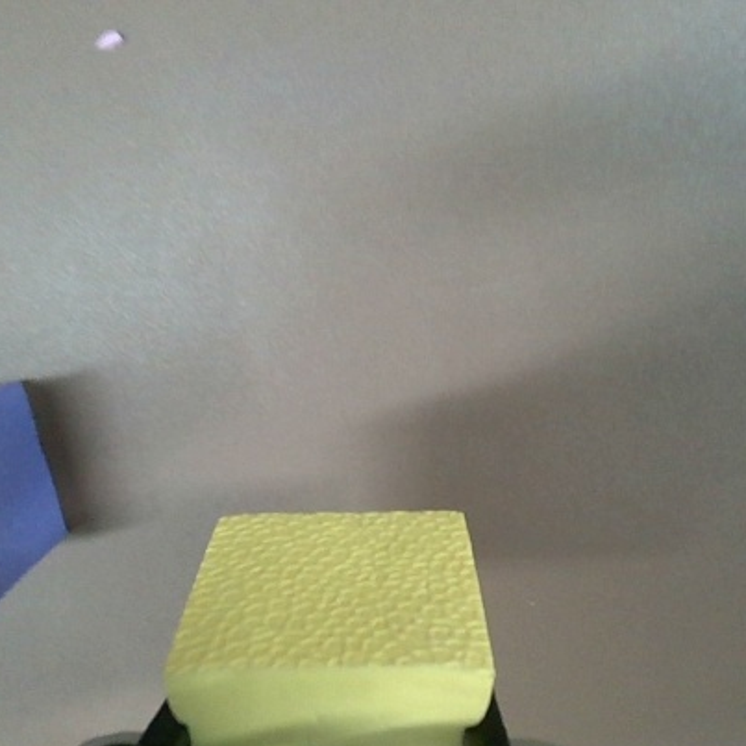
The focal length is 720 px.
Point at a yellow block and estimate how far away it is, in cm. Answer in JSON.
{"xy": [332, 671], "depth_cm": 12.5}
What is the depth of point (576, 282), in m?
0.244
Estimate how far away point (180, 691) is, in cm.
12.7
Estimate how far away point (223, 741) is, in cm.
12.9
